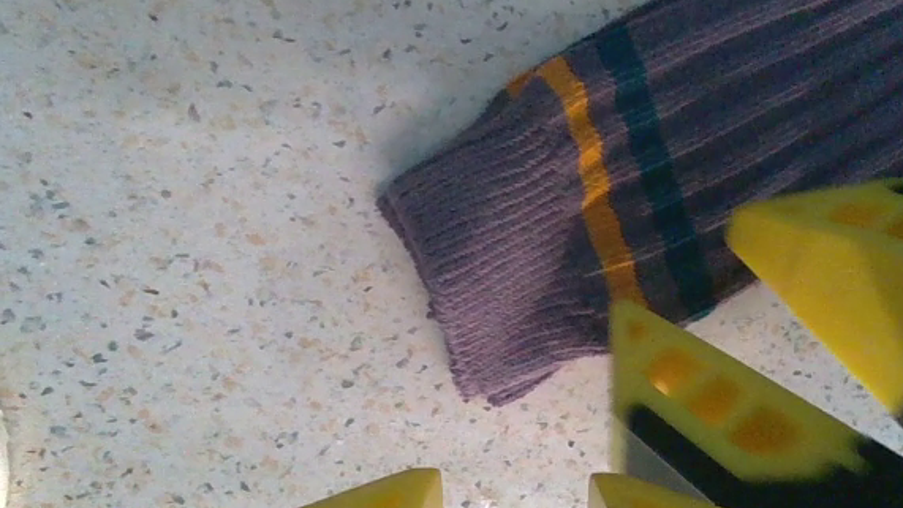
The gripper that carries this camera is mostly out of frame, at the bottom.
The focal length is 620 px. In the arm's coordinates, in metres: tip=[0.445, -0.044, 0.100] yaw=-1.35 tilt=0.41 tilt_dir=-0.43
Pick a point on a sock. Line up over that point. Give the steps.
Sock: at (807, 65)
Where the gripper would land: (445, 370)
Gap right in the image ≈ 0.103 m
Gap up in the image ≈ 0.081 m
Image right, in the arm's axes = (cos(yaw), sin(yaw)) = (cos(-1.35), sin(-1.35)) = (0.219, -0.976)
Image up, in the arm's axes = (-sin(yaw), cos(yaw)) = (0.976, 0.219)
Move = gap right · image right + gap up · image up = 0.103 · (0.219, -0.976) + 0.081 · (0.976, 0.219) = (0.102, -0.083) m
New position = tip + move = (0.445, -0.044) + (0.102, -0.083) = (0.547, -0.127) m
Length of the move = √(0.102² + (-0.083)²) = 0.132 m
Lined up before the move (within 0.02 m)? 0.132 ≥ 0.02, so no
